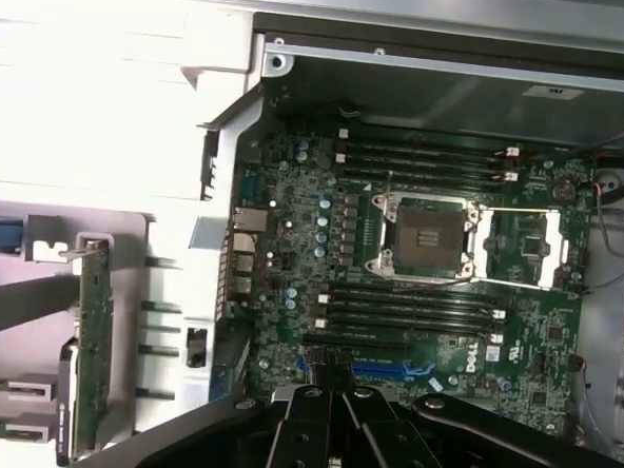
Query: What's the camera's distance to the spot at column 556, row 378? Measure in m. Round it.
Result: It's 0.36 meters away.
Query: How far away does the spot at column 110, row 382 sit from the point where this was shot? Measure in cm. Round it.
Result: That's 35 centimeters.
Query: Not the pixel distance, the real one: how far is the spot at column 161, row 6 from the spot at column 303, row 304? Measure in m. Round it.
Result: It's about 0.29 meters.
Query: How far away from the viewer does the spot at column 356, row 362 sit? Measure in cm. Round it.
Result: That's 36 centimeters.
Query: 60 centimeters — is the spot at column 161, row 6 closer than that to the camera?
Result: yes
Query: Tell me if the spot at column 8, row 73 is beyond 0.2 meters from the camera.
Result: yes
